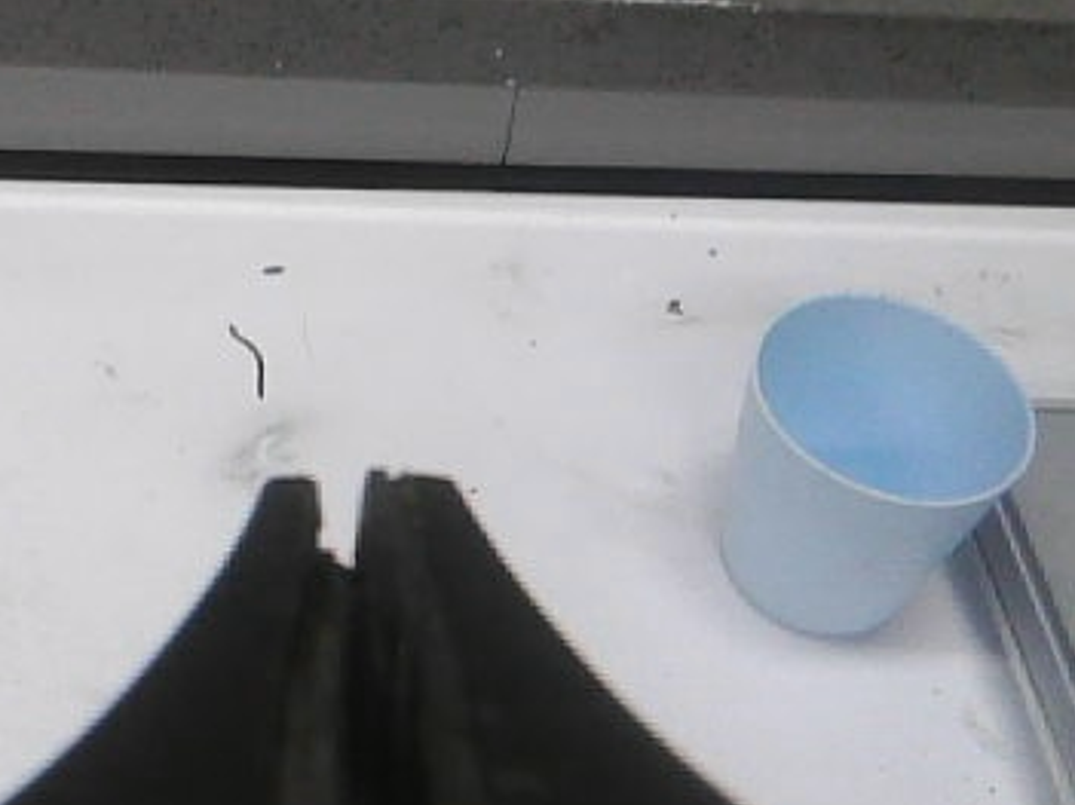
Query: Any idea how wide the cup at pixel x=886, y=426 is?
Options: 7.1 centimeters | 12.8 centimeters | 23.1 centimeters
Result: 7.1 centimeters
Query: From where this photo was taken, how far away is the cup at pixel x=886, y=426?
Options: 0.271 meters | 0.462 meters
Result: 0.462 meters
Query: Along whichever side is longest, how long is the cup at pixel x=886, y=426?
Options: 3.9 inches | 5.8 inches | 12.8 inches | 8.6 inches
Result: 3.9 inches
